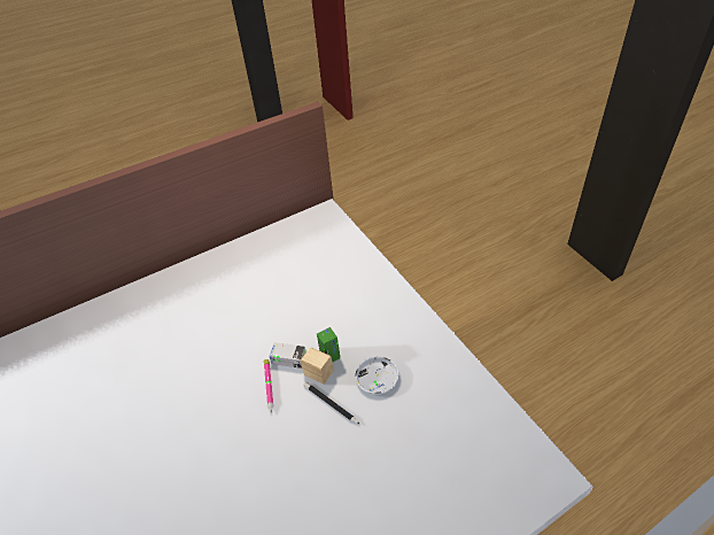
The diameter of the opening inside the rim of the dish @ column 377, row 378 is 7.5cm.
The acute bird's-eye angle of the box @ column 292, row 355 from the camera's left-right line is 13°.
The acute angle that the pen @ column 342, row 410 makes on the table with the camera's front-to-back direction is 45°.
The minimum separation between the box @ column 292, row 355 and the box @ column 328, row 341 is 2.6cm.
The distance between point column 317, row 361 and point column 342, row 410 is 10.0cm.
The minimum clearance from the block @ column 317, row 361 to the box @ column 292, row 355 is 1.2cm.
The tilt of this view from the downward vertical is 43°.
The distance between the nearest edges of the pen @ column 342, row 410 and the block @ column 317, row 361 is 1.2cm.
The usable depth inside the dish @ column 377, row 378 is 1.0cm.
